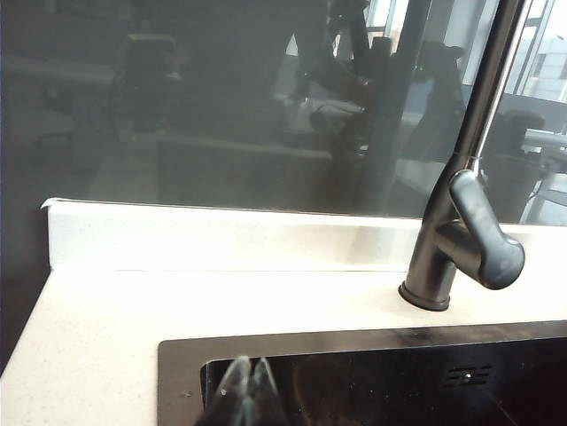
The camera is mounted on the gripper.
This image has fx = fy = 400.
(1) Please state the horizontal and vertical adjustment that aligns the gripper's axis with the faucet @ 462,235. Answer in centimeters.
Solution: Move 14.3 centimeters to the right and 9.1 centimeters down.
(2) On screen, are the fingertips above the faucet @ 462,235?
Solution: No.
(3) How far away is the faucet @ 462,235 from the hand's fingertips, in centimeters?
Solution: About 26.8 centimeters from the faucet @ 462,235.
